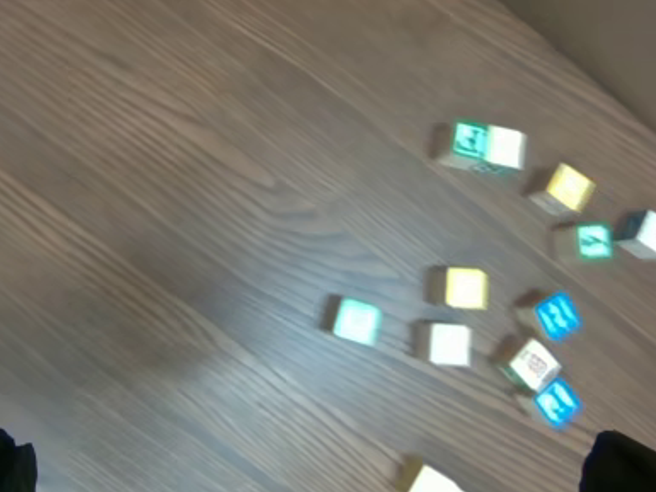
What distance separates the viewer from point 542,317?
0.46 meters

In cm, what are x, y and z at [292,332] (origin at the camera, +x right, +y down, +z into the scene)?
(-2.9, 7.0, 44.2)

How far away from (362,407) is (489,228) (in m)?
0.19

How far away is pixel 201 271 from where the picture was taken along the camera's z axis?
16.91 inches

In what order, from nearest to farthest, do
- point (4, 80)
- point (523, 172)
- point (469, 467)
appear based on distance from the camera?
point (4, 80)
point (469, 467)
point (523, 172)

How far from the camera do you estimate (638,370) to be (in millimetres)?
513

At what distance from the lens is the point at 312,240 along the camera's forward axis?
453mm

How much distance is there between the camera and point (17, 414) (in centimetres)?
38.8

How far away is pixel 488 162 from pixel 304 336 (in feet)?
0.68

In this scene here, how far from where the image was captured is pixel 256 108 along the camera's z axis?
17.80 inches

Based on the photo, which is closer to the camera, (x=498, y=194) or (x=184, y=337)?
(x=184, y=337)

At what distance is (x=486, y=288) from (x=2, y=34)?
1.398 feet

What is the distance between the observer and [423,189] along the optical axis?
47.9cm

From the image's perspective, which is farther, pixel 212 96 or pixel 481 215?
pixel 481 215

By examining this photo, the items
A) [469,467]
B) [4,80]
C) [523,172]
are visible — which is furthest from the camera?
[523,172]

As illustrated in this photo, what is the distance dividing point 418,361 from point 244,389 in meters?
0.15

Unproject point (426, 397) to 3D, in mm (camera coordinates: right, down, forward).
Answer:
(82, 127, 464)

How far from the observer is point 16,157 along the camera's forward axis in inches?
15.92

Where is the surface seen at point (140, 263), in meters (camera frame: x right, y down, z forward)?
(-0.145, 0.013, 0.419)

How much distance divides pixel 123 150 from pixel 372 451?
313 mm

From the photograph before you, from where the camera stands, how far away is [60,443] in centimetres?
39.3

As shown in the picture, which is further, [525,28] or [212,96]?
[525,28]

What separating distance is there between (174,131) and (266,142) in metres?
0.07
